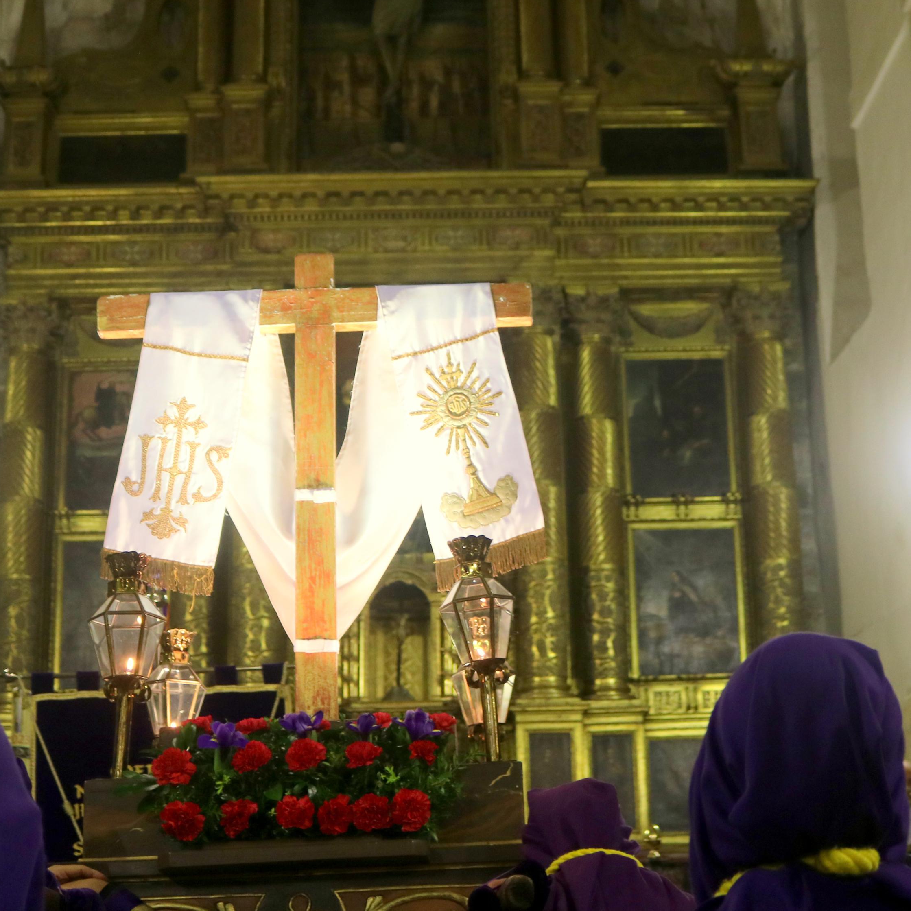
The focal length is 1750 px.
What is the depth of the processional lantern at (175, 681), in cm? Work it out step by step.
Edge pixels: (166, 632), (181, 725)
Physical span ≈ 33.1 cm
Span in pixels = √((181 − 166)² + (725 − 632)²) = 94 px
Distance from the camera = focal length × physical span ÷ span in pixels = 1750 × 33.1 ÷ 94 = 616.2 cm
